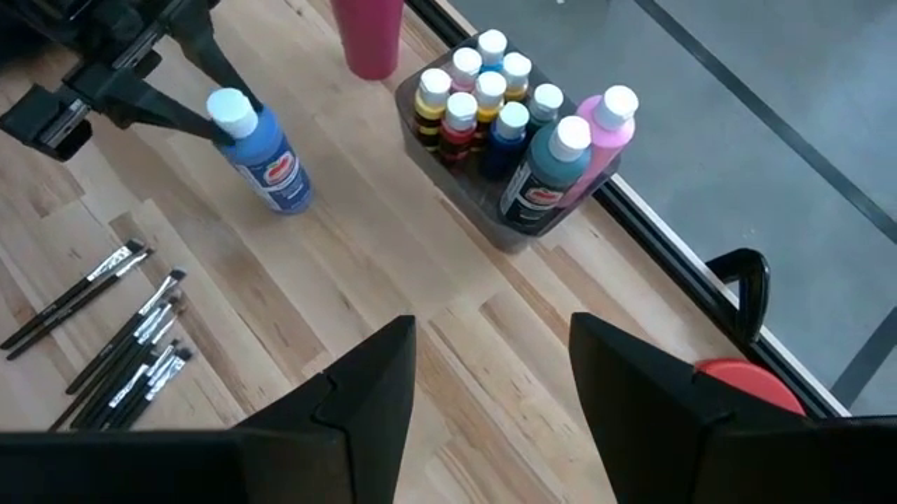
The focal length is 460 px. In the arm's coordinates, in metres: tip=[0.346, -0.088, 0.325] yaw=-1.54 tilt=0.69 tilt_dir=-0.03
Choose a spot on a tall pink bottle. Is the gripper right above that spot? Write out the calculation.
Tall pink bottle: at (608, 109)
Spot straight below the gripper: (450, 390)
Gap right in the image ≈ 0.114 m
Gap up in the image ≈ 0.201 m
Image right, in the arm's axes = (cos(yaw), sin(yaw)) = (cos(-1.54), sin(-1.54)) = (0.031, -1.000)
Image up, in the arm's axes = (-sin(yaw), cos(yaw)) = (1.000, 0.031)
Move = gap right × image right + gap up × image up = 0.114 × (0.031, -1.000) + 0.201 × (1.000, 0.031) = (0.205, -0.108) m
New position = tip + move = (0.346, -0.088) + (0.205, -0.108) = (0.551, -0.196) m
Distance to move = √(0.205² + (-0.108)²) = 0.232 m
Lined up (within 0.02 m)? 0.232 ≥ 0.02, so no
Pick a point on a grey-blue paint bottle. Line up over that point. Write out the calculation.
Grey-blue paint bottle: at (259, 154)
Spot straight below the gripper: (450, 390)
Gap right in the image ≈ -0.150 m
Gap up in the image ≈ 0.165 m
Image right, in the arm's axes = (cos(yaw), sin(yaw)) = (cos(-1.54), sin(-1.54)) = (0.031, -1.000)
Image up, in the arm's axes = (-sin(yaw), cos(yaw)) = (1.000, 0.031)
Move = gap right × image right + gap up × image up = -0.150 × (0.031, -1.000) + 0.165 × (1.000, 0.031) = (0.160, 0.155) m
New position = tip + move = (0.346, -0.088) + (0.160, 0.155) = (0.506, 0.067) m
Distance to move = √(0.160² + 0.155²) = 0.223 m
Lined up to begin with (within 0.02 m)? 0.223 ≥ 0.02, so no
